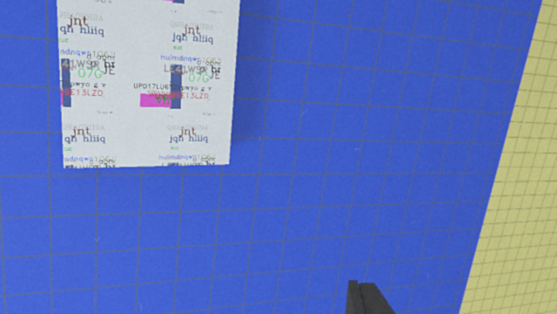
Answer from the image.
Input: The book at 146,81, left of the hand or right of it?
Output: Left
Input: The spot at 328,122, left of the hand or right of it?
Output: Right
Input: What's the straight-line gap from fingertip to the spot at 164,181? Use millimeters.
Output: 339 mm
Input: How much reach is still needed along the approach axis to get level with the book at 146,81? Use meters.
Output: 0.279 m
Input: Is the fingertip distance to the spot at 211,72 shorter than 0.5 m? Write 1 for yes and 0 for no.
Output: 1
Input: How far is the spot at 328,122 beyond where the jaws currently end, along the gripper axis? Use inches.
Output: 14.0 in
